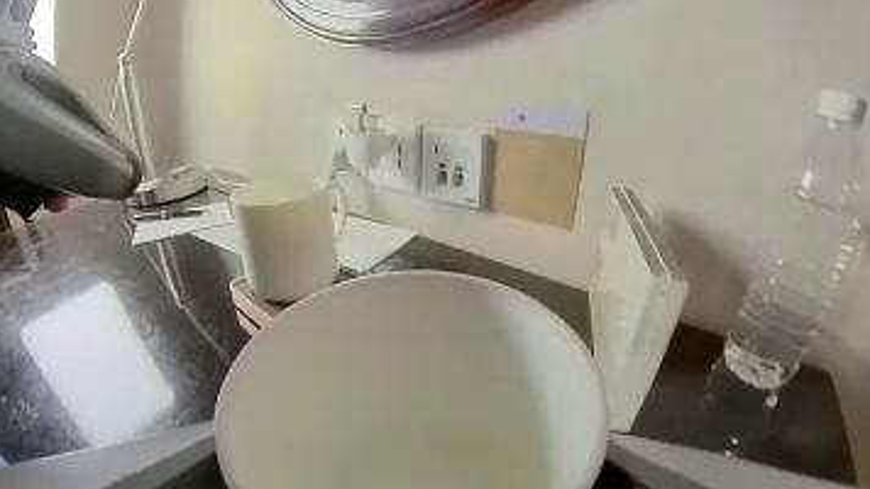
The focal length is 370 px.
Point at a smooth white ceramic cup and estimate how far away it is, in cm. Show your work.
Location: (289, 223)
Edges: (240, 240), (336, 240)
Apparent size = 336 - 240 = 96 px
Actual size ~ 7.8 cm
Distance from the camera = focal length * actual size / apparent size = 370 * 7.8 / 96 = 30.1 cm
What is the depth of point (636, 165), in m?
0.305
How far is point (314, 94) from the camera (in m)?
0.563
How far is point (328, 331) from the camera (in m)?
0.110
